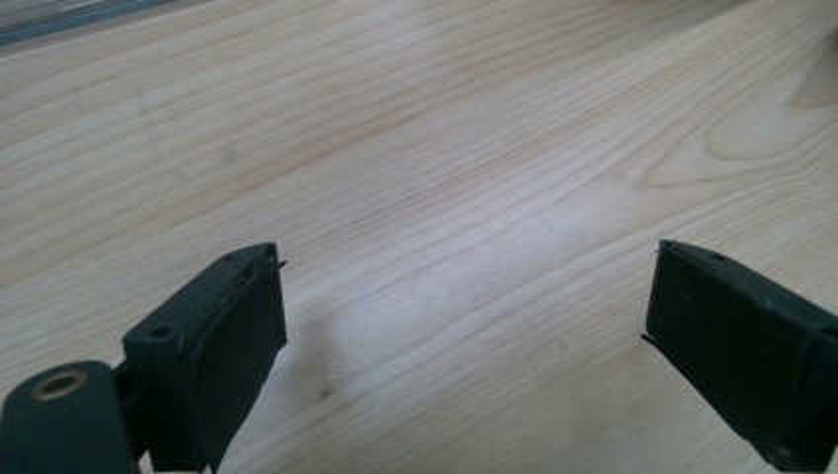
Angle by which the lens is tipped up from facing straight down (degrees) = 23
